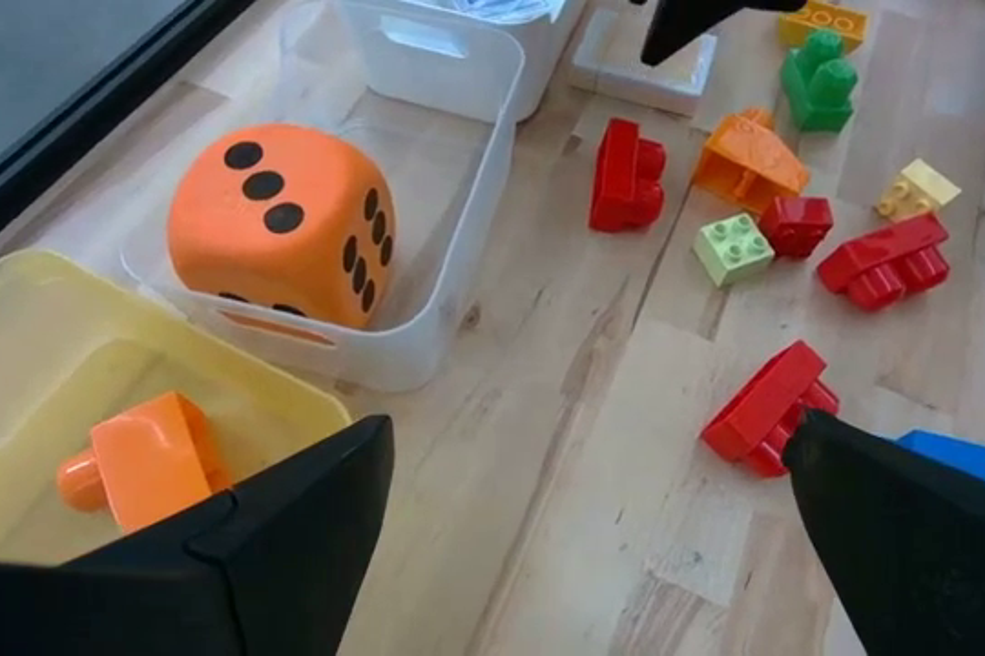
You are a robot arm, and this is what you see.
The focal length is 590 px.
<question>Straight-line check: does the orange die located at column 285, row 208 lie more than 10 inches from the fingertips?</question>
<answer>no</answer>
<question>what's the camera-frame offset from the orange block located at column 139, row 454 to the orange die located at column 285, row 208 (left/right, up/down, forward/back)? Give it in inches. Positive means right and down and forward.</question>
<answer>2.6, -4.2, -0.1</answer>
